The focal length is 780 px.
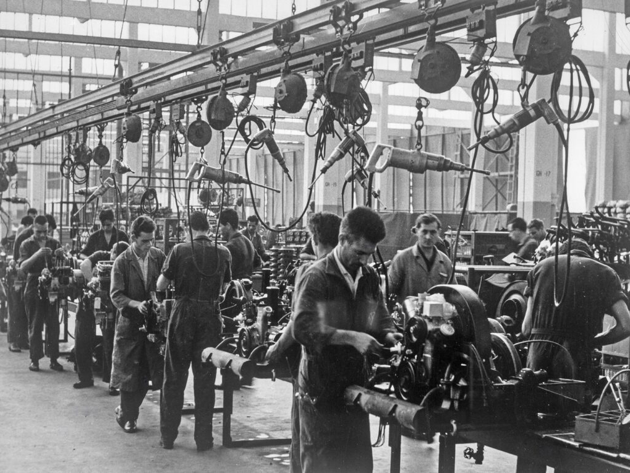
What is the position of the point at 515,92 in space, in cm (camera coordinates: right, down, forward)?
(556, -399, 2161)

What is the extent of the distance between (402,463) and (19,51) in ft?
49.4

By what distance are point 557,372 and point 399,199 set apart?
77.2 feet

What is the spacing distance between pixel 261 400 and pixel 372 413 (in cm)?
446

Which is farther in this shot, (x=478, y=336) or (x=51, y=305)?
(x=51, y=305)

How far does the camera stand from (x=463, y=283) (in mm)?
7554

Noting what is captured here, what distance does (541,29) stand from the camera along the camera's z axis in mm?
2984

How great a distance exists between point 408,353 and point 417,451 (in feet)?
9.35

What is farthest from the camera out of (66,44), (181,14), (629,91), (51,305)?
(66,44)

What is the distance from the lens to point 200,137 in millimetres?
5766

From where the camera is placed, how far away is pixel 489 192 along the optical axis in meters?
23.0

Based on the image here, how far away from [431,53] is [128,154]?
15648mm

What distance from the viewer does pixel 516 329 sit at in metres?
5.85

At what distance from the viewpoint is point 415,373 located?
2.95 m

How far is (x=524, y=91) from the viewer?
3.50 m

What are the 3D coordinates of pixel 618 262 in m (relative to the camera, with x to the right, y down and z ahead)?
(2.43, 0.21, 6.22)

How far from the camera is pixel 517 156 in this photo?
21.5 meters

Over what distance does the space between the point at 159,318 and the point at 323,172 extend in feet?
7.19

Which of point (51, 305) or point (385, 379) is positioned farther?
point (51, 305)

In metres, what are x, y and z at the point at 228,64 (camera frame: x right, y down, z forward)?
(-0.56, -1.10, 5.00)

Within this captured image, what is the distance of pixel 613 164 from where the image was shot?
16.5 m

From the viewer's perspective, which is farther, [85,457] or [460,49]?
[460,49]

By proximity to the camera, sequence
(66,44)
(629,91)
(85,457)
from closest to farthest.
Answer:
(629,91) → (85,457) → (66,44)
